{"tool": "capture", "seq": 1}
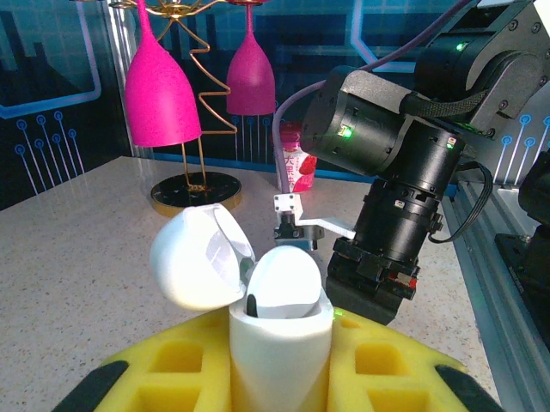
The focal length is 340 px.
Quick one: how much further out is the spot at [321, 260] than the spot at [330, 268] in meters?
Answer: About 0.149 meters further away.
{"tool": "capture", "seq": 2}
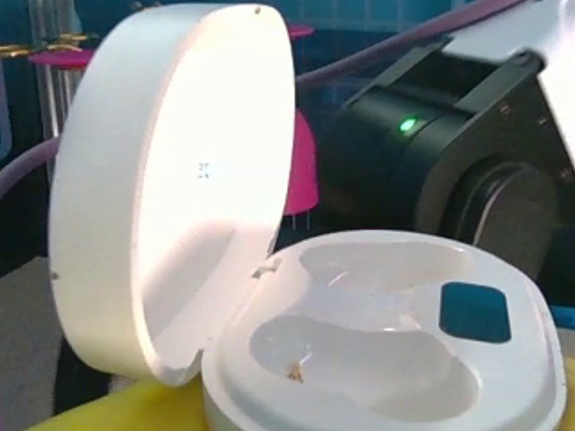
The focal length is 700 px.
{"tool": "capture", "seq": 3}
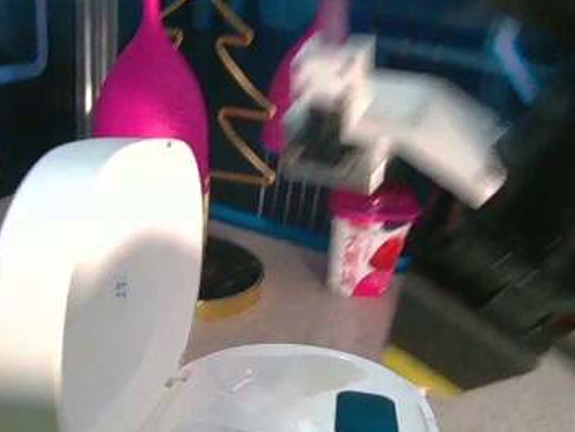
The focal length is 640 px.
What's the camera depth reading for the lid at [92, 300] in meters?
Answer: That's 0.076 meters.
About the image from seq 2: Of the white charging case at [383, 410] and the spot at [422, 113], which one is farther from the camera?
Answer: The spot at [422, 113] is the more distant one.
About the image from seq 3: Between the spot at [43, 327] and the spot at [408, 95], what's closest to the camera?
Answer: Pretty sure it's the spot at [43, 327].
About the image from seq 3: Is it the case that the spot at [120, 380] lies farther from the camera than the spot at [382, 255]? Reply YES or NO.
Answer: NO
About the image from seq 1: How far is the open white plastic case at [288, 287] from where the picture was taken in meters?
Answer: About 0.072 meters.
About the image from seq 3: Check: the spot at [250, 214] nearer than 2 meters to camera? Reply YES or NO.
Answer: YES
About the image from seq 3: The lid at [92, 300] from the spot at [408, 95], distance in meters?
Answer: 0.170 meters
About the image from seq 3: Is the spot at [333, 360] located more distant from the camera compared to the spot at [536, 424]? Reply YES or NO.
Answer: NO
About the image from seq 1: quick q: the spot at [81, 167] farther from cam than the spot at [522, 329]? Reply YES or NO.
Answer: YES
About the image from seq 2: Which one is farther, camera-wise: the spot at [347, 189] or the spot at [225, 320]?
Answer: It would be the spot at [347, 189].
